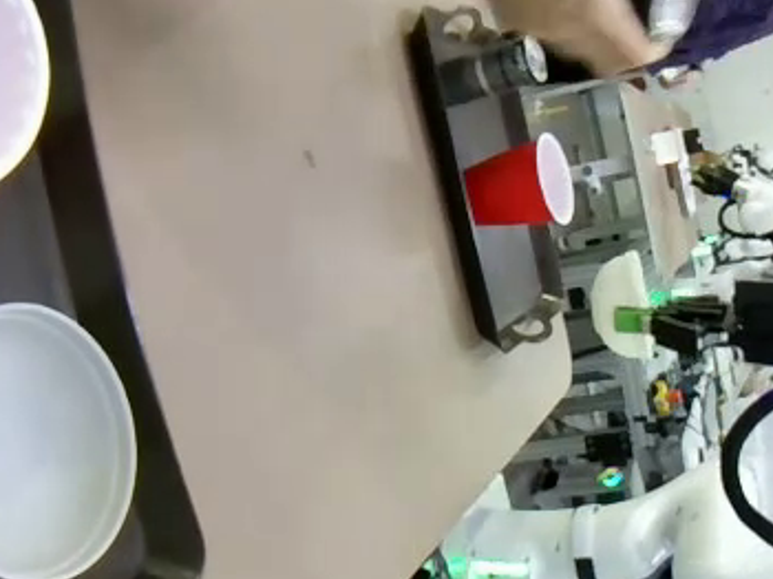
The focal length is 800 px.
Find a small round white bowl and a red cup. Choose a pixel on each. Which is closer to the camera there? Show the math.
Small round white bowl: pixel (18, 438), depth: about 34.3 cm
Red cup: pixel (524, 186), depth: about 92.6 cm
Depths: 34.3 < 92.6
Closer to the camera: small round white bowl
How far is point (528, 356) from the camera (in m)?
1.15
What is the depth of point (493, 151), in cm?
102.9
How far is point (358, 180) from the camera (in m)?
0.80
